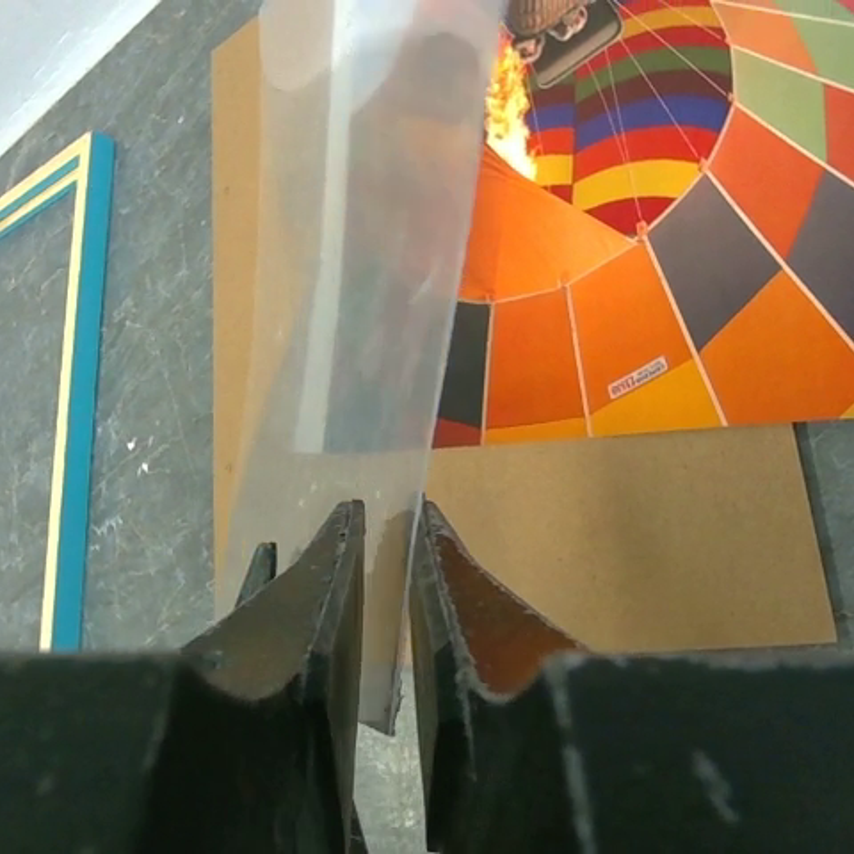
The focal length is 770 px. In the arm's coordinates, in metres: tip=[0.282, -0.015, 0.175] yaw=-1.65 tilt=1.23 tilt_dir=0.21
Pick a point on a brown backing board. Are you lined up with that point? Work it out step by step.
Brown backing board: pixel (641, 532)
Spot straight below the gripper: (676, 562)
Error right in the image ≈ -0.013 m
Error up in the image ≈ 0.012 m
Image right, in the arm's axes = (cos(yaw), sin(yaw)) = (cos(-1.65), sin(-1.65)) = (-0.079, -0.997)
Image up, in the arm's axes = (-sin(yaw), cos(yaw)) = (0.997, -0.079)
Move = error right · image right + error up · image up = -0.013 · (-0.079, -0.997) + 0.012 · (0.997, -0.079) = (0.013, 0.012) m
Target = tip + move = (0.282, -0.015) + (0.013, 0.012) = (0.295, -0.003) m
Length of the move = √(0.013² + 0.012²) = 0.018 m
Lined up (within 0.02 m)? 0.018 < 0.02, so yes
